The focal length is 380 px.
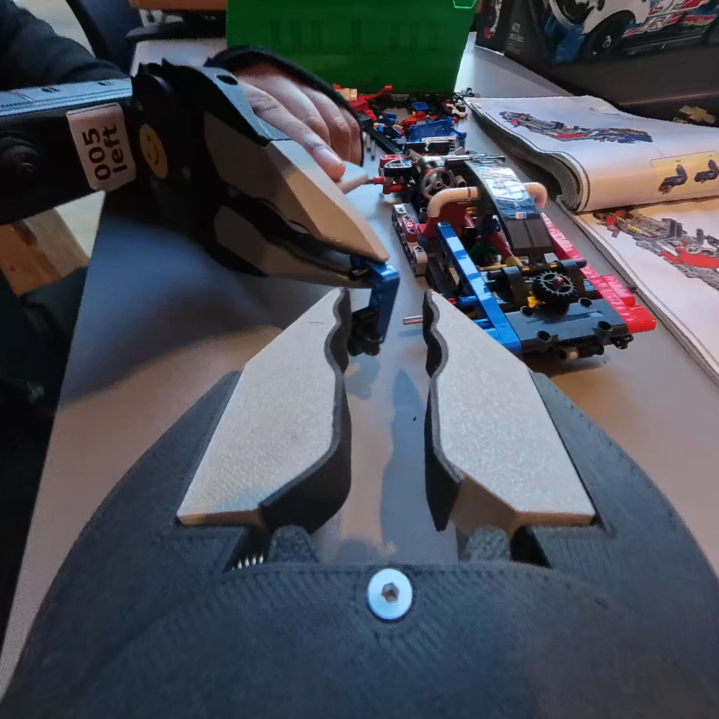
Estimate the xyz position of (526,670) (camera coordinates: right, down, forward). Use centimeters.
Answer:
(1.9, 3.5, 4.5)

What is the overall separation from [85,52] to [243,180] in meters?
0.247

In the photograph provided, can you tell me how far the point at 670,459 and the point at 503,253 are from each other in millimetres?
137

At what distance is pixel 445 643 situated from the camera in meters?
0.048

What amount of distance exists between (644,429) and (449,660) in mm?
201

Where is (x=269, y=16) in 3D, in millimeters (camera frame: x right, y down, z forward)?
(-97, -379, 400)

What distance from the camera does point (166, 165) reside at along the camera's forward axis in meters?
0.196

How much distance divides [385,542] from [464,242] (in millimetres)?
186

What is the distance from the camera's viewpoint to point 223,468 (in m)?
0.074

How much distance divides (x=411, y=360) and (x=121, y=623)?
0.181 metres

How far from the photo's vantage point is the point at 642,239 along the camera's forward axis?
0.916 feet

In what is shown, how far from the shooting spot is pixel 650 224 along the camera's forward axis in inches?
11.54

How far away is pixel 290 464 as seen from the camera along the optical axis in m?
0.074

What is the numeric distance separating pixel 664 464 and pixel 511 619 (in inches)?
7.38

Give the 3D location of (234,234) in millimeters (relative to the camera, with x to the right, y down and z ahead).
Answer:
(-61, -64, 192)

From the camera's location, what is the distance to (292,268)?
0.564 feet

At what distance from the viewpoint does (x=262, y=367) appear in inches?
3.85

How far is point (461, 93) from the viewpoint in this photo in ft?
1.565
